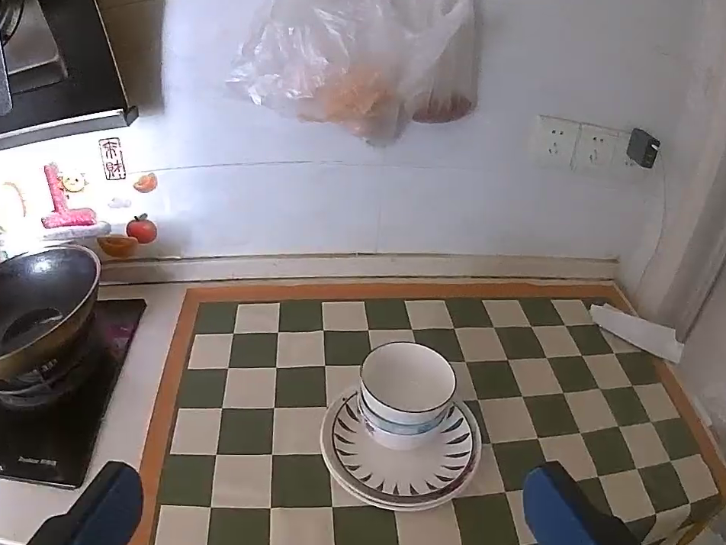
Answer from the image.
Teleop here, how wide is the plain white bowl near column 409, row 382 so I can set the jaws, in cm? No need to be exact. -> 11
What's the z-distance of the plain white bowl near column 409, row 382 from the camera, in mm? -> 538
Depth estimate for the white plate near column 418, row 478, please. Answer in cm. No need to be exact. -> 54
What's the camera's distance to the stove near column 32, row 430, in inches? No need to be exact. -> 23
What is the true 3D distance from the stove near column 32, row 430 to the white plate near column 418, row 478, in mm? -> 553
